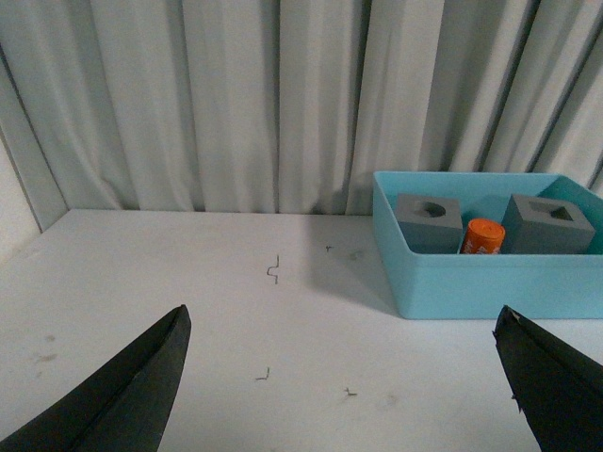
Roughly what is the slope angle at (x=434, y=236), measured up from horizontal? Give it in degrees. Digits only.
87
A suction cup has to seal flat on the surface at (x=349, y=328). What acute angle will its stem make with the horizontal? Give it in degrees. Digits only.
90
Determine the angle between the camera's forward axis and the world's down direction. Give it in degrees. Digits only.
59
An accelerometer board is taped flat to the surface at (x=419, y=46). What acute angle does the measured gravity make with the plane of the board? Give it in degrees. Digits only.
5
